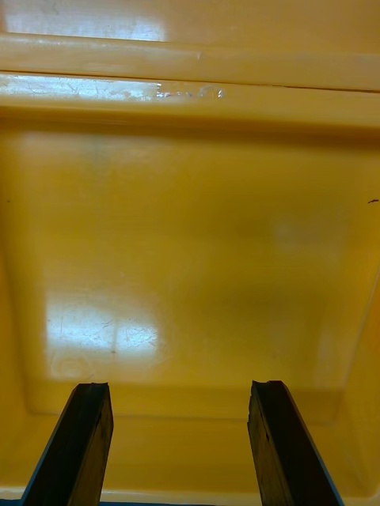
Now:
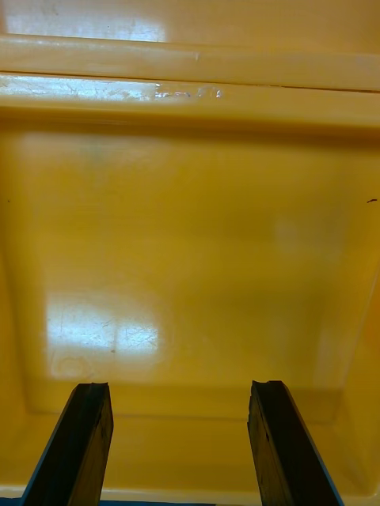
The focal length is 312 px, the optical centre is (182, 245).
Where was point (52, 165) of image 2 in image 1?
[52, 165]
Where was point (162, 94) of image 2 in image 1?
[164, 94]
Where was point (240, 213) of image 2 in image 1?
[241, 213]
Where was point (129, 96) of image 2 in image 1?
[130, 95]
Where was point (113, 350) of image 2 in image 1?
[113, 351]
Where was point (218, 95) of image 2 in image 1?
[219, 95]
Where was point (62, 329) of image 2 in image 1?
[62, 329]
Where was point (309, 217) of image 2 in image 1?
[310, 217]
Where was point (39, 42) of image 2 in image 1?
[40, 41]
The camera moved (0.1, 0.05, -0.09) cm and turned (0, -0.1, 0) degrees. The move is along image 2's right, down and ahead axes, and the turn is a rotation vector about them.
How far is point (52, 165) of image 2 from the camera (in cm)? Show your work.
Same point in image 1: (52, 165)
Lens distortion: small
Without the rotation = (52, 165) rotated by (0, 0.1, 0) degrees = (53, 165)
Parallax in x = 53 - 52 = 1 px, too small to triangulate
Depth by eye ≈ 22.1 cm
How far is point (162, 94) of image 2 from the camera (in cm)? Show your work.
Same point in image 1: (164, 94)
Lens distortion: small
Without the rotation = (164, 94) rotated by (0, 0.1, 0) degrees = (165, 94)
Parallax in x = 165 - 162 = 3 px, too small to triangulate
Depth by eye ≈ 14.8 cm
